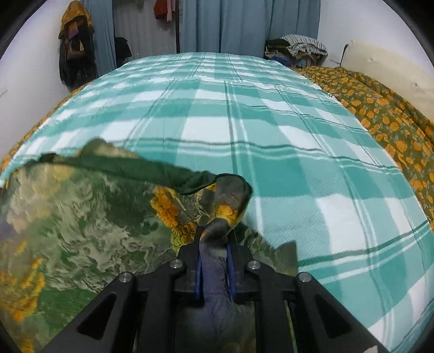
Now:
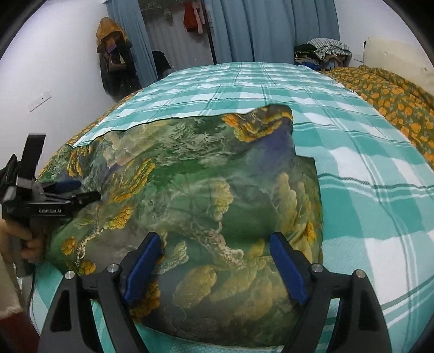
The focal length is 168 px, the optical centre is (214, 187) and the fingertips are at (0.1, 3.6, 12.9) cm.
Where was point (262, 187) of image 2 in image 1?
out of view
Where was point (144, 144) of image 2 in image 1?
[43, 208]
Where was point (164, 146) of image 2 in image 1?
[61, 231]
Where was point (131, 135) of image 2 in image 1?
[34, 182]
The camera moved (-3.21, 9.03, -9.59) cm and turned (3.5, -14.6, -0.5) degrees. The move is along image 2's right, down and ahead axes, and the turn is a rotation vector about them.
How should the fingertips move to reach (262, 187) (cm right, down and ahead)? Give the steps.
Match in image 1: out of view, so can't triangulate
Depth ≈ 12.2 cm
Right of the camera = (x - centre x) × depth / focal length = (262 - 214) × 12.2 / 168 = 3.5 cm
Down from the camera = (y - centre y) × depth / focal length = (187 - 187) × 12.2 / 168 = 0.0 cm
Offset = (right, down, depth) - fingertips = (3.5, 0.0, 12.2) - (0.1, 3.6, 12.9) = (3.4, -3.6, -0.7) cm
Between the fingers? no
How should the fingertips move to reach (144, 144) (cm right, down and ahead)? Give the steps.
Match in image 1: (43, 208)
Lens distortion: too large to triangulate
Depth ≈ 20.7 cm
Right of the camera ≈ -9.3 cm
Down from the camera ≈ -5.8 cm
Offset = (right, down, depth) - fingertips = (-9.3, -5.8, 20.7) - (0.1, 3.6, 12.9) = (-9.4, -9.4, 7.8) cm
Between the fingers? no
